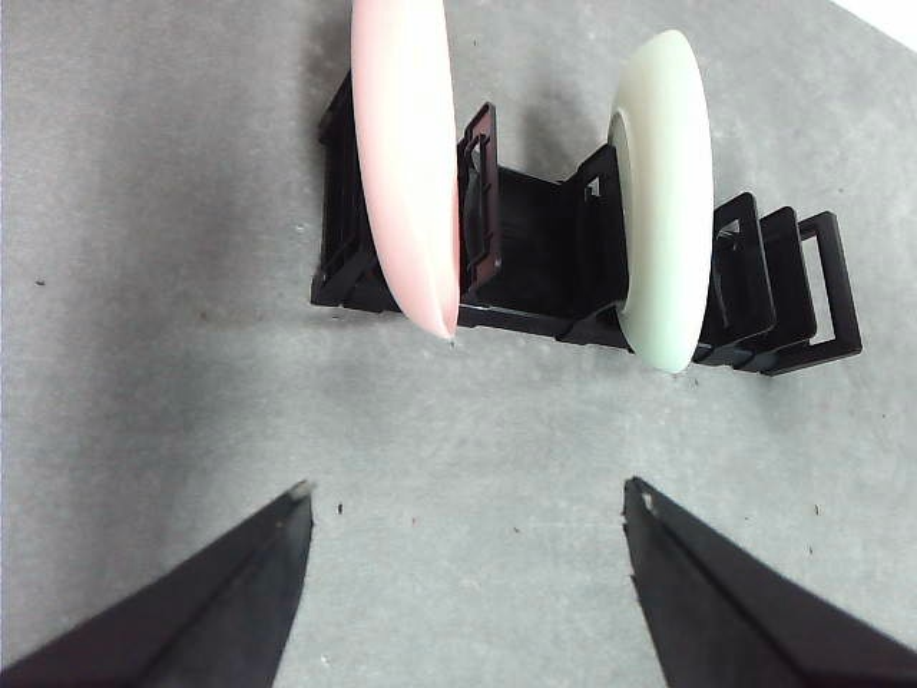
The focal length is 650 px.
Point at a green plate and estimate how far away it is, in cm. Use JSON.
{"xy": [662, 195], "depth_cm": 32.1}
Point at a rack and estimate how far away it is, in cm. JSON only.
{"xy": [575, 271], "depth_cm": 45.0}
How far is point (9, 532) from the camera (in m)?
0.276
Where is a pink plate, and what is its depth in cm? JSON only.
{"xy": [410, 156], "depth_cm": 25.1}
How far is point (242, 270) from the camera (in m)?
0.357
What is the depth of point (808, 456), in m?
0.543
